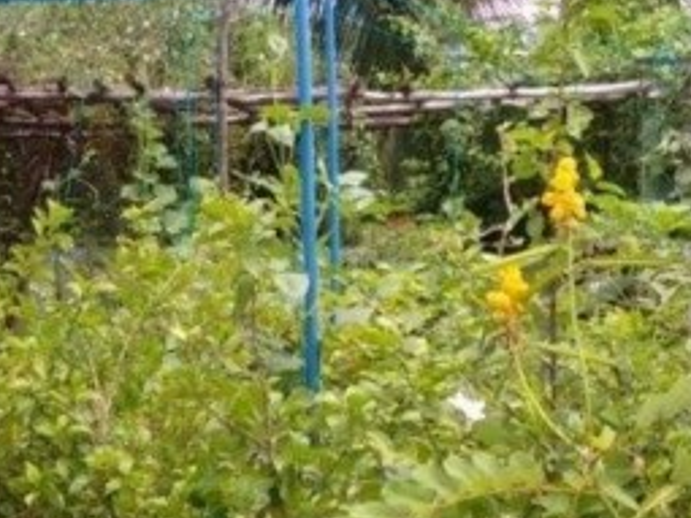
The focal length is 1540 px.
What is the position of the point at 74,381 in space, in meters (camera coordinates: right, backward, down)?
(-0.51, -2.88, 0.23)

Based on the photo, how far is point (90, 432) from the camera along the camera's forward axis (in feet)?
9.18

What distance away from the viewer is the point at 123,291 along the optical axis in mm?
2961

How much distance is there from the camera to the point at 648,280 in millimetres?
3109

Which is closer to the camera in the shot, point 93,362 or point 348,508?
point 348,508

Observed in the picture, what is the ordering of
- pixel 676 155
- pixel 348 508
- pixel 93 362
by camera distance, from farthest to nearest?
pixel 676 155
pixel 93 362
pixel 348 508

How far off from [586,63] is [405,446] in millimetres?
4993

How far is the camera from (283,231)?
3.67 meters

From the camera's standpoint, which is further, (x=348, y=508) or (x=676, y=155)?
(x=676, y=155)

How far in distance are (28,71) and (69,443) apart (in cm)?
556

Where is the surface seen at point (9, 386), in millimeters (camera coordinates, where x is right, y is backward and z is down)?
(-636, -2872, 242)

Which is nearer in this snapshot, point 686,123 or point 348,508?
point 348,508

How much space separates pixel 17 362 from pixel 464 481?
1126 millimetres

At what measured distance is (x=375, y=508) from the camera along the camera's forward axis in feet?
7.12

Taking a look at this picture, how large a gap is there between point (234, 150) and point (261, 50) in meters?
0.73

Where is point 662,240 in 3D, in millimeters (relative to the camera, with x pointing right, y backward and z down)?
(645, -3340, -37)

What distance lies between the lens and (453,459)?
2205 millimetres

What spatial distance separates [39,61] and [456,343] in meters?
5.73

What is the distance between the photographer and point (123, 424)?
281 cm

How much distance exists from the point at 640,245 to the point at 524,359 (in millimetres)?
495

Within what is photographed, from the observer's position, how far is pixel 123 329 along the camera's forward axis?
2.95m

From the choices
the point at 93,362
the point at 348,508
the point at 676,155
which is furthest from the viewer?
the point at 676,155

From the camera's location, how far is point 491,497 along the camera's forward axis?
2365mm
